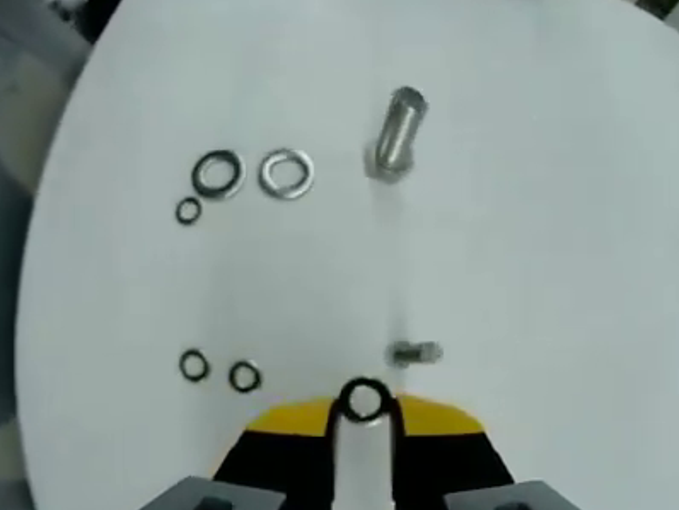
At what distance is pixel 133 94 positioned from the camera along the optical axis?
23.7 centimetres

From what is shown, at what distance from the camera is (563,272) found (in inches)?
8.59

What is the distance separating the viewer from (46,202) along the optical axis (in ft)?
0.68

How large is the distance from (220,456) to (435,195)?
0.677 ft

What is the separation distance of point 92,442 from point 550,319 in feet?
1.01

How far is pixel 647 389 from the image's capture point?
0.20 m

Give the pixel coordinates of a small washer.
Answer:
[367,401]

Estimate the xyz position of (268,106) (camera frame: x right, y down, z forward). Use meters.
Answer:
(-0.051, -0.104, 0.237)

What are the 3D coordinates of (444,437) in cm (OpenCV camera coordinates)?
(2.6, 4.6, 8.0)

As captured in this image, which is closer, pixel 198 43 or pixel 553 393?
pixel 553 393

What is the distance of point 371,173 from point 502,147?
0.346ft

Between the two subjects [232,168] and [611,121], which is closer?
[232,168]

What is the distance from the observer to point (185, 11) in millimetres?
268

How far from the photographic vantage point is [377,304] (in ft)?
0.67

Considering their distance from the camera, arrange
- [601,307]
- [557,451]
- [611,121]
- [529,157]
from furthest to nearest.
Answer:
[611,121]
[529,157]
[601,307]
[557,451]

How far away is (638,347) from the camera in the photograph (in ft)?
0.68

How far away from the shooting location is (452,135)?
9.46 inches

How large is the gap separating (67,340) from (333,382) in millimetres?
176
